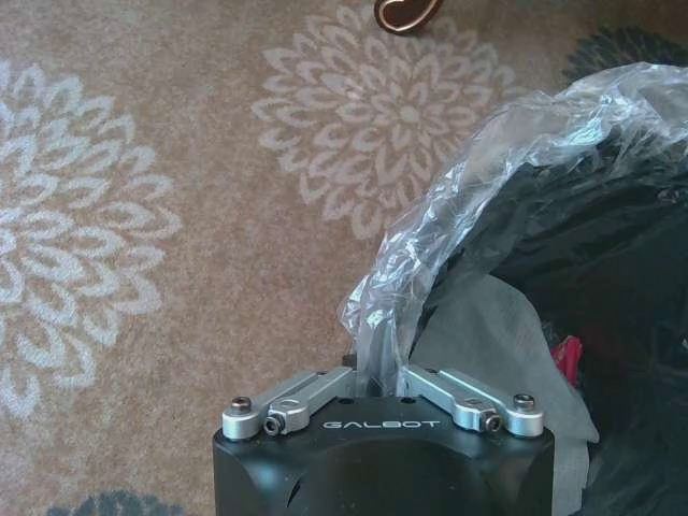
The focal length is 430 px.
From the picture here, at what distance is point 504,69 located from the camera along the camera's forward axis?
71.4 centimetres

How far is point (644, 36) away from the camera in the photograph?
2.677 ft

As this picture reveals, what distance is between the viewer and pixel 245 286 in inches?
20.27

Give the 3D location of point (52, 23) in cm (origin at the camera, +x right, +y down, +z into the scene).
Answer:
(-40.3, -33.2, 57.6)

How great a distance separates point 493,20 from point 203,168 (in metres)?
0.58

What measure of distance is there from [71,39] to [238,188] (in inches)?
12.45

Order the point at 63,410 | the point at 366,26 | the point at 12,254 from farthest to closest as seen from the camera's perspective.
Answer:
the point at 366,26, the point at 12,254, the point at 63,410

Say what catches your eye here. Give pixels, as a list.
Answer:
- wrinkled clear liner bag [452, 214]

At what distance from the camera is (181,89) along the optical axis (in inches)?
22.95

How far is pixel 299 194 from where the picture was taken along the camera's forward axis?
567 mm

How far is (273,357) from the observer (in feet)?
1.62

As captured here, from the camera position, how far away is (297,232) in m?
0.55

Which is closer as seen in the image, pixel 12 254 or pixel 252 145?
pixel 12 254

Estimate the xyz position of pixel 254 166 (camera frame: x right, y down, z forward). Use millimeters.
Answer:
(-123, -132, 568)

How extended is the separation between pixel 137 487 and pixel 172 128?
431mm

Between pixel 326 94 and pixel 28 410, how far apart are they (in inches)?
21.17

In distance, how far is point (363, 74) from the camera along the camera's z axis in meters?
0.65

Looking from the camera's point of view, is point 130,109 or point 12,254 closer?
point 12,254
